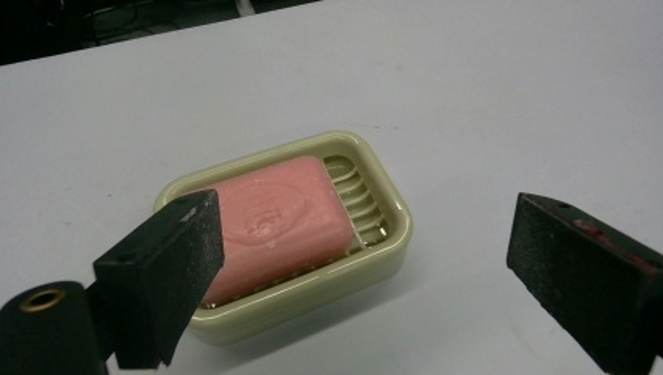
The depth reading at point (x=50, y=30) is 97.5 cm.
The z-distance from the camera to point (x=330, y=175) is 20.8 cm.
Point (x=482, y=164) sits 23.1 cm from the camera.
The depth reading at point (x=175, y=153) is 23.1 cm.
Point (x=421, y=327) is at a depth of 17.4 cm.
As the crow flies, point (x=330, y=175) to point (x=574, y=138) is 18.4 cm.
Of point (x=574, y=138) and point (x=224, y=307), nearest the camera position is point (x=224, y=307).
